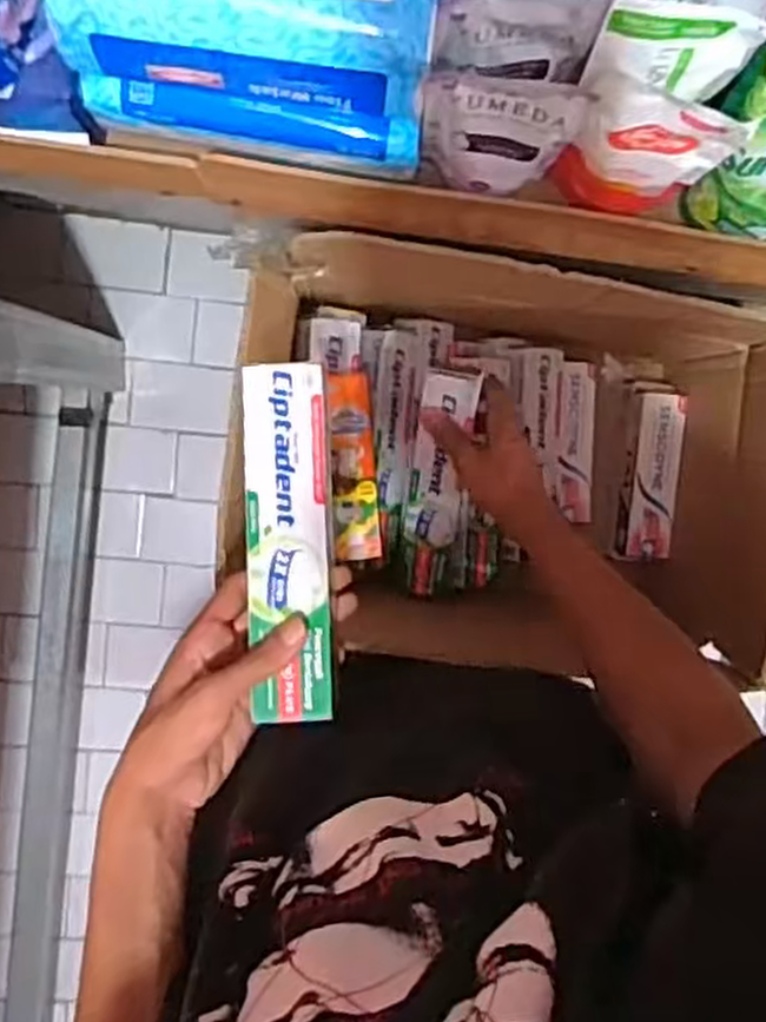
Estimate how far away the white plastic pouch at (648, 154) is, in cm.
53.9
